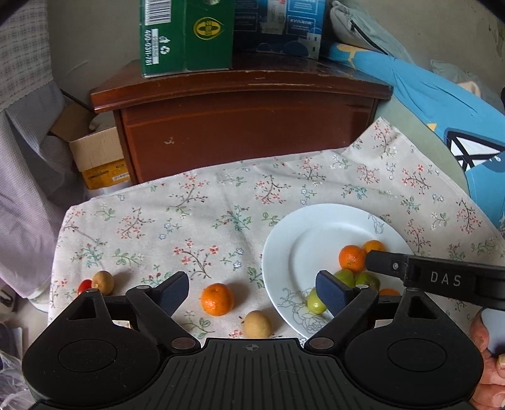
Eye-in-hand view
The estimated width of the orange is 0.032 m.
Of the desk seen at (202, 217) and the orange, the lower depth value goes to the orange.
